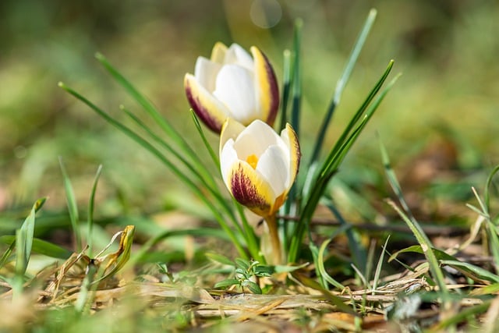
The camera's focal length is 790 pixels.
Find the distance between the flower petal at <265, 86> and the camera. Use a full sentence. The scene depth at the flower petal at <265, 86> is 30.0 cm.
Find the distance between the open crocus bloom at <259, 164> and the camera. Use a full sentence. The scene depth at the open crocus bloom at <259, 164> is 27.5 cm.
Find the distance between the small green sprout at <246, 275> and the camera. Use a full sentence. The scene depth at the small green sprout at <246, 275> is 28.5 cm.
Find the distance between the narrow green leaf at <337, 160> and the camera. Use a full sentence. The scene depth at the narrow green leaf at <337, 160> is 29.9 cm.
Find the distance between the spot at <107, 267> and the camera. Tell me briefly. The scene depth at the spot at <107, 267> is 29.5 cm.
Find the distance between the spot at <204, 256> and the camera. Tell me briefly. The scene depth at the spot at <204, 256> is 34.7 cm.
Please verify whether the lens is less than 50 cm from the spot at <249, 140>. Return a boolean. True
